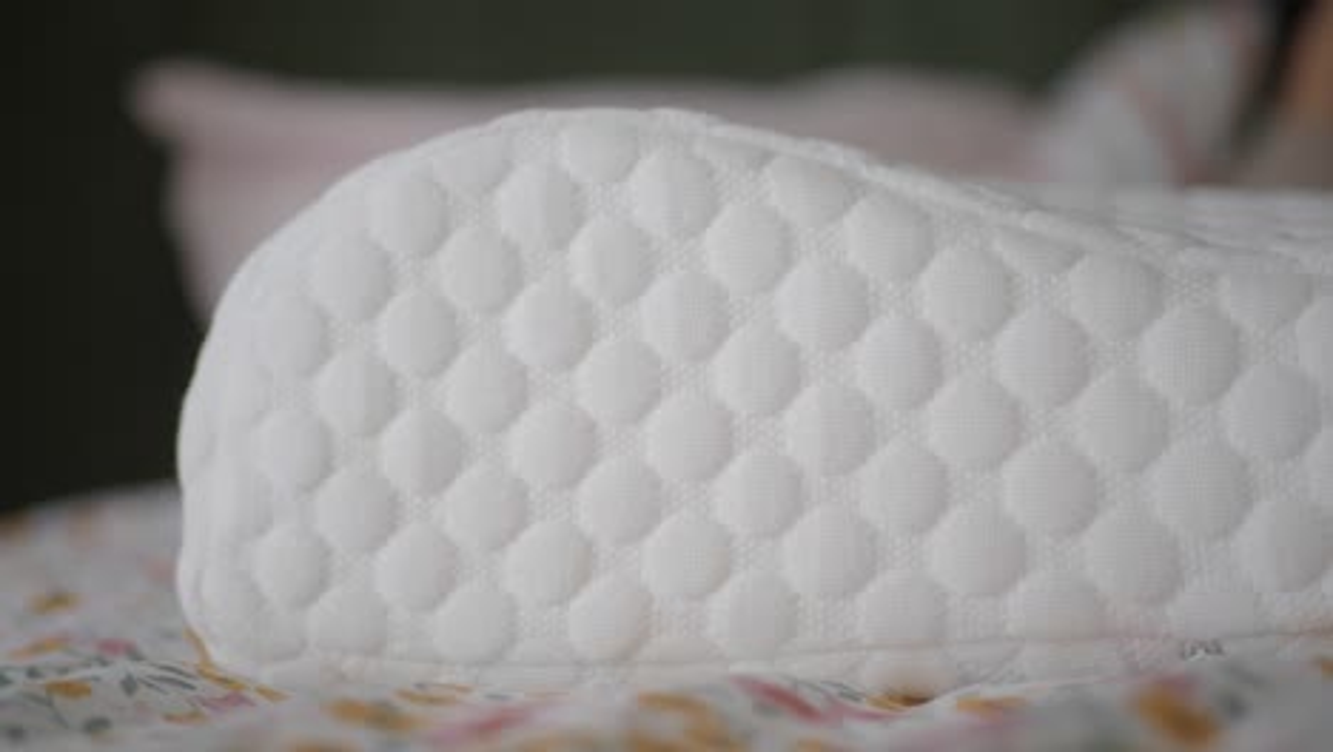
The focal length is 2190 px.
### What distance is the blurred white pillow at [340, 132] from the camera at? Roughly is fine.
1.28 meters

